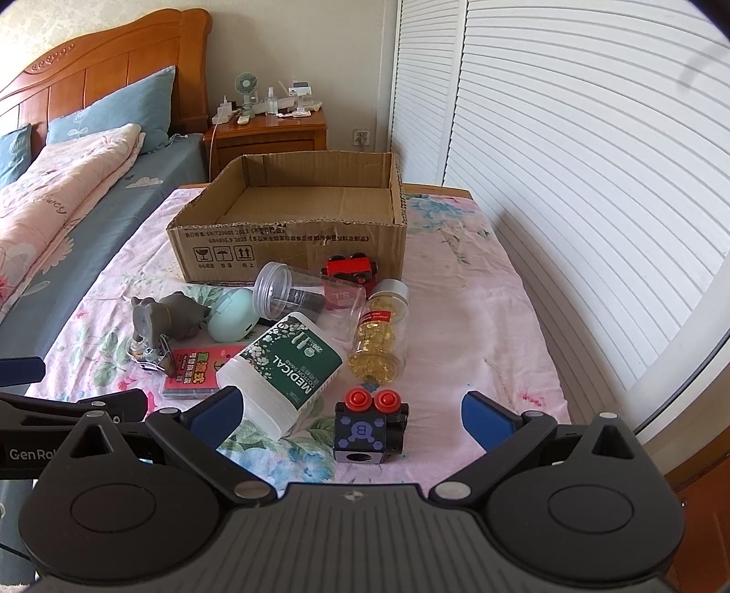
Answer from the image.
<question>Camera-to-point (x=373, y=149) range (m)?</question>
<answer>1.604 metres</answer>
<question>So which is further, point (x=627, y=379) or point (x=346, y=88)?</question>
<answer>point (x=346, y=88)</answer>
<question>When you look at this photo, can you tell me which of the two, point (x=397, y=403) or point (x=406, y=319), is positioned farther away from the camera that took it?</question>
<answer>point (x=406, y=319)</answer>
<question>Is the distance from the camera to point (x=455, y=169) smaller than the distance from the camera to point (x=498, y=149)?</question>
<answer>no</answer>
